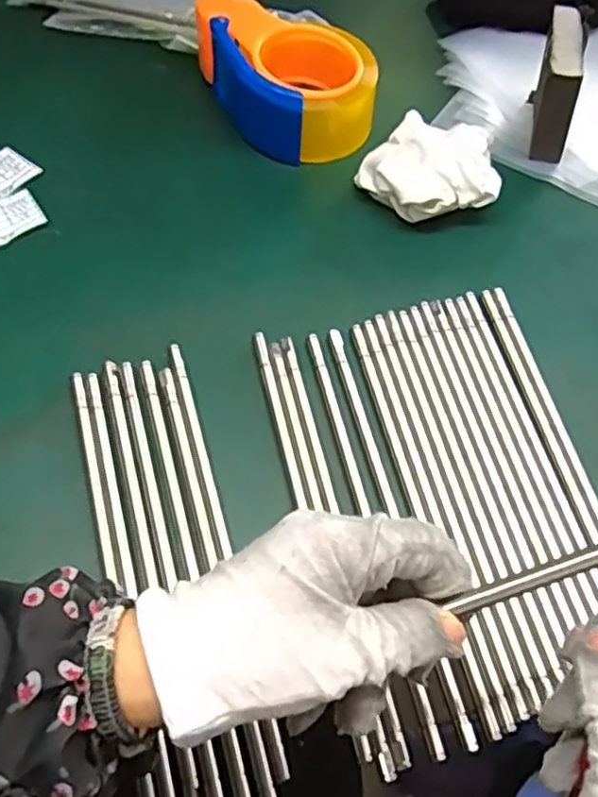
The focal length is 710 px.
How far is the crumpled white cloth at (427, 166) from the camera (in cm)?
50.8
